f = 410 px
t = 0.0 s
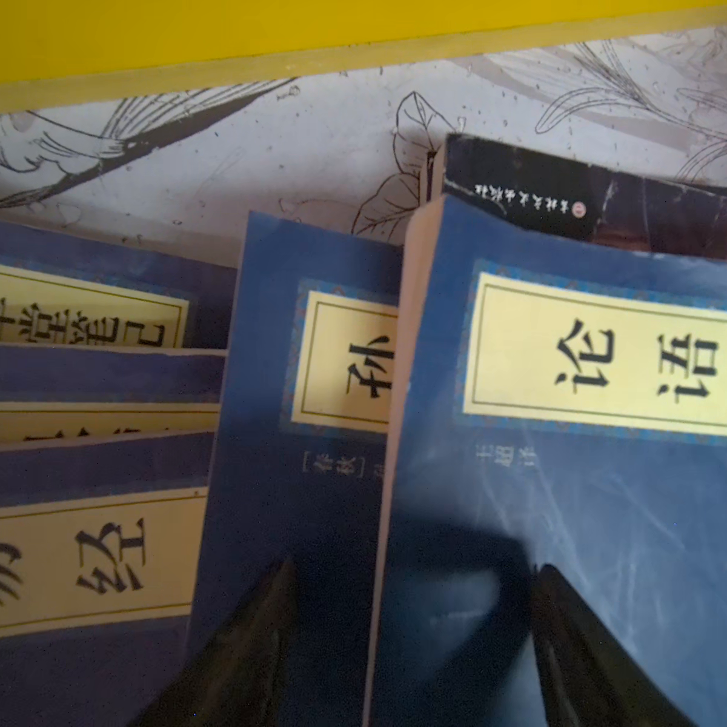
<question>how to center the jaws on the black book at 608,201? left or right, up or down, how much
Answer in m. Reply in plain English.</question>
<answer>Just 0.076 m to the right and 0.068 m up.</answer>
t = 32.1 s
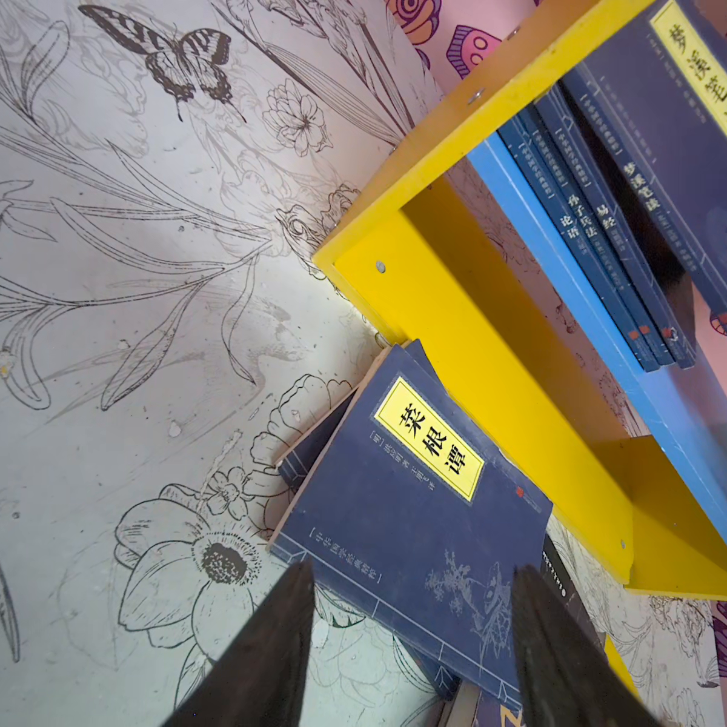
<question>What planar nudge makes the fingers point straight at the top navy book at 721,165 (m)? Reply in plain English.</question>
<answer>The move is 0.180 m to the right and 0.074 m up.</answer>
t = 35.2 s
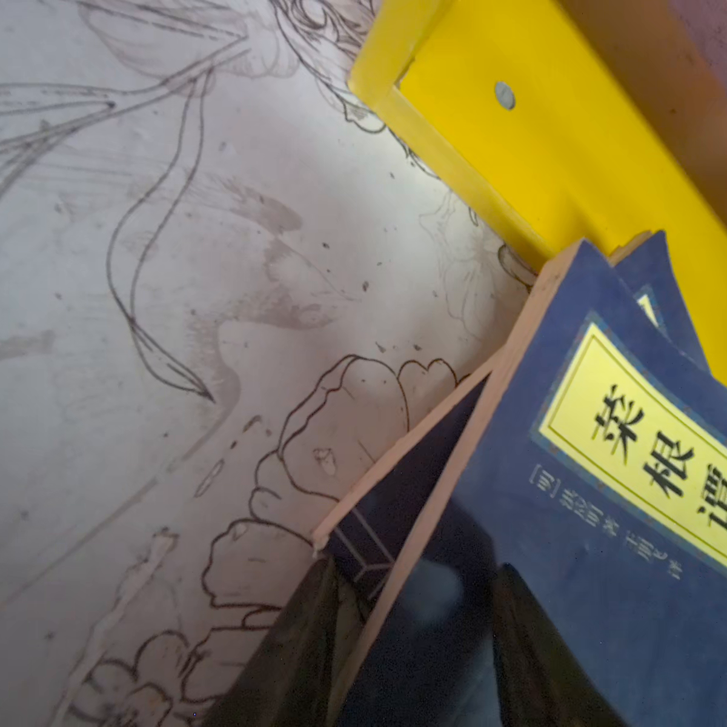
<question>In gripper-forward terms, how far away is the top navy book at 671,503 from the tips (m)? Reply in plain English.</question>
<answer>Around 0.022 m forward.</answer>
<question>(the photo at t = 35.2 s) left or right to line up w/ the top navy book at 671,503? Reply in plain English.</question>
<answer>Right, that's it.</answer>
